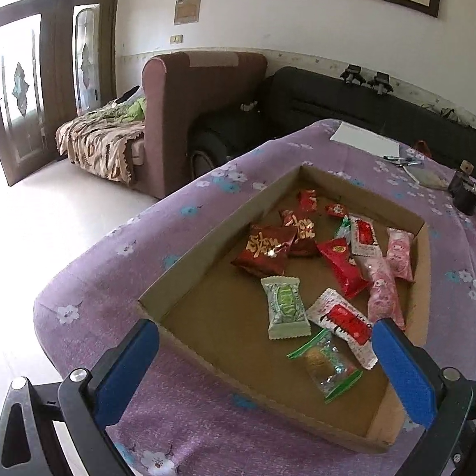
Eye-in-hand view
### Horizontally in the image, is the pale green packet on the left or the right of the shallow cardboard box at (211,247)?
a) right
b) left
a

### On the image's horizontal axis, does the shallow cardboard box at (211,247) fall left or right of the red label?
a) left
b) right
a

### Do you think the pale green packet is narrow enough for the gripper fingers if they open to 70mm?
a) No
b) Yes
b

### On screen, must the shallow cardboard box at (211,247) move down or up to reach the red label?
a) down
b) up
a

